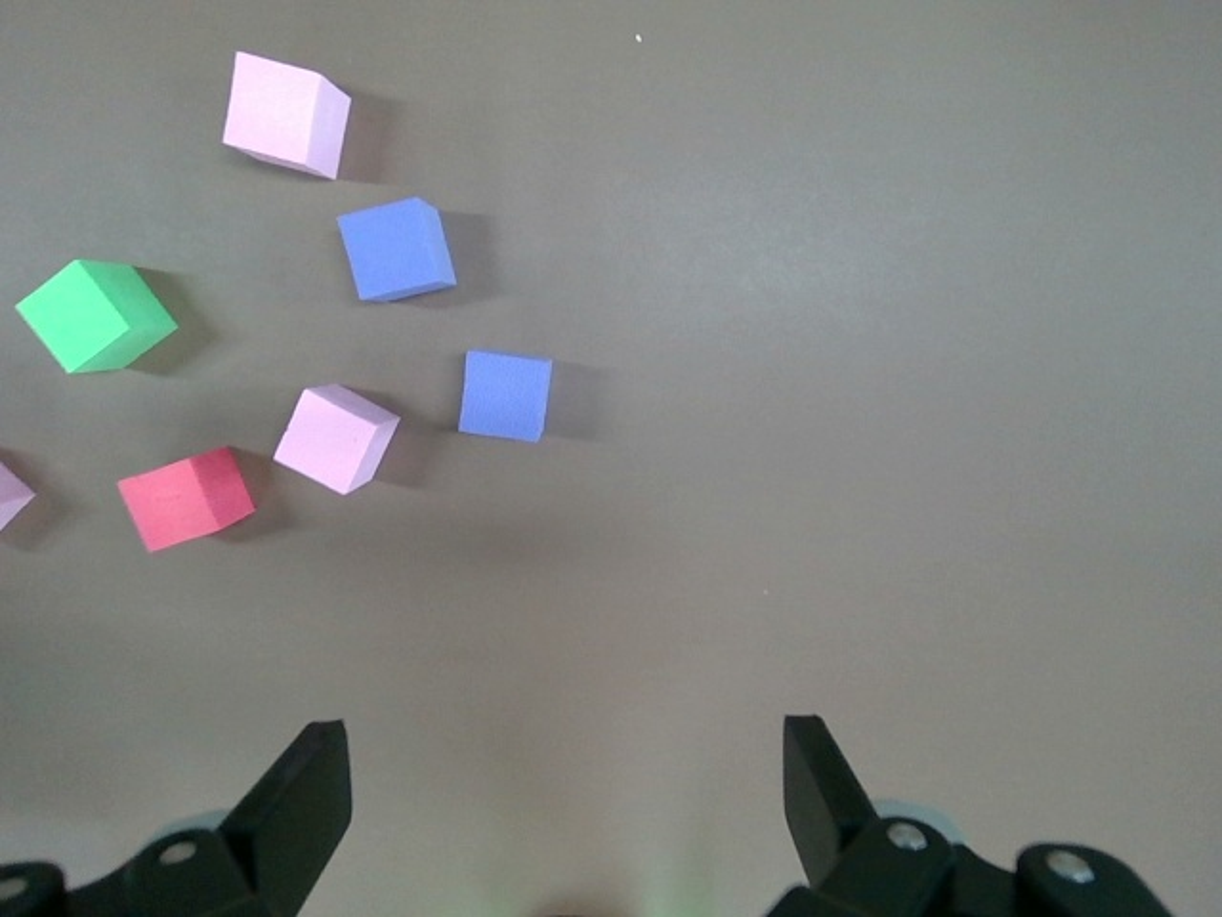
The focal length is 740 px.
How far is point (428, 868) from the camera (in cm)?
68.9
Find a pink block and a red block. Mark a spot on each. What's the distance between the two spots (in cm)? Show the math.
Pink block: pixel (287, 119), depth ~ 51.2 cm
Red block: pixel (193, 497), depth ~ 56.3 cm
Difference across the image ~ 28.3 cm
Depth difference = 56.3 - 51.2 = 5.1 cm
Total distance = sqrt(difference across the image**2 + depth difference**2) = sqrt(28.3**2 + 5.1**2) = 28.8 cm
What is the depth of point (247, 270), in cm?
59.0
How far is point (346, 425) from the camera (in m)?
0.550
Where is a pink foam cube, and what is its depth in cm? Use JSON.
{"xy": [14, 491], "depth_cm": 61.0}
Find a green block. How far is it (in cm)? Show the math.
Position in the image: (96, 314)
Opposite edges: (50, 350), (143, 281)
Size in the image = sqrt((143 - 50)**2 + (350 - 281)**2) = 116 px
Real size ~ 8.5 cm
Distance = focal length * real size / size in the image = 740 * 8.5 / 116 = 54.2 cm
